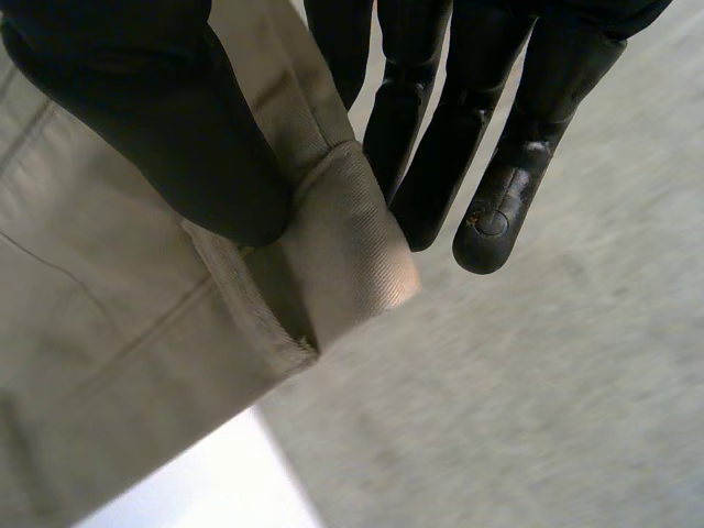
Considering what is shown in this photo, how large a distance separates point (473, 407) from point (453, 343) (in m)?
0.101

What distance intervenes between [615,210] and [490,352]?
28.2cm

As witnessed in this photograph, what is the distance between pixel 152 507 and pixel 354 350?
1.182ft

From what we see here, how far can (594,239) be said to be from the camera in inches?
25.35

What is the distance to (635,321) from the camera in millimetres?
621

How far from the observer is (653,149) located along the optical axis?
631 mm

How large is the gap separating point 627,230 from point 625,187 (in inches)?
2.53

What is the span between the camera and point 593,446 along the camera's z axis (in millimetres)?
622

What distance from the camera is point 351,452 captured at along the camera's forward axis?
28.10 inches

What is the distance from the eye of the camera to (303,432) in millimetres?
737

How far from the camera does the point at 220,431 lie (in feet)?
2.137

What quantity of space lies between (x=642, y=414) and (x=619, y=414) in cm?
2.9

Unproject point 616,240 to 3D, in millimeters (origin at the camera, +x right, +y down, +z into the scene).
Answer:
(397, -30, 636)

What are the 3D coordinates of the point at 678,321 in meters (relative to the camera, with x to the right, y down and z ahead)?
(0.467, 0.087, 0.607)

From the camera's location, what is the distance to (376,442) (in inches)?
27.73

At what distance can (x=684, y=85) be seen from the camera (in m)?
0.629

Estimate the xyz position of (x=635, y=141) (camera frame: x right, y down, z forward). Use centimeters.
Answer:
(42.7, -17.7, 63.9)

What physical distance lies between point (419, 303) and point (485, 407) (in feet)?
0.619
